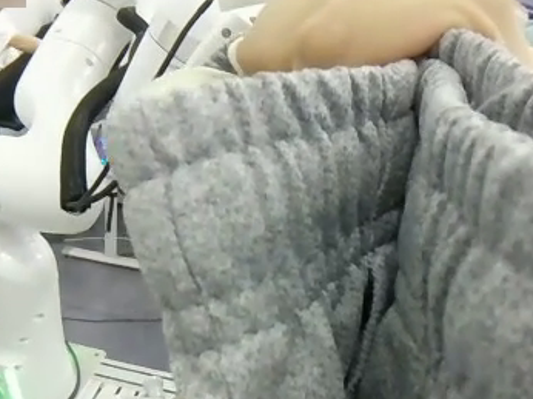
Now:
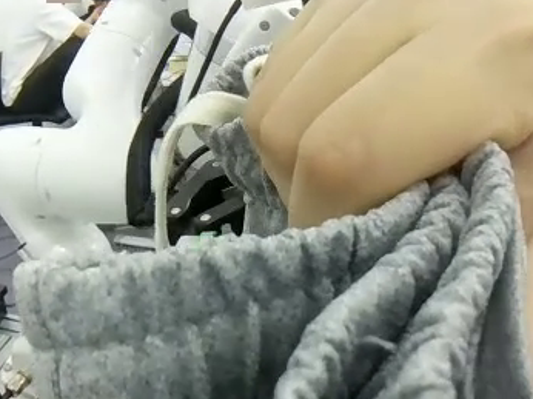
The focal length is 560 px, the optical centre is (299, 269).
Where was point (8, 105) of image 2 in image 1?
out of view
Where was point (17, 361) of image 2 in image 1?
out of view
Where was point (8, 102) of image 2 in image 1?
out of view
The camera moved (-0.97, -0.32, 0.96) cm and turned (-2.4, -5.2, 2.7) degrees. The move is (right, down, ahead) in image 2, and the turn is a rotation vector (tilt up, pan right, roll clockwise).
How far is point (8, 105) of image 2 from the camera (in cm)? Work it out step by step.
Match in image 1: out of view, so can't triangulate
Estimated depth ≈ 246.5 cm
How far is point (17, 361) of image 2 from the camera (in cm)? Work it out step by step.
Match in image 1: out of view, so can't triangulate
Estimated depth ≈ 72.9 cm
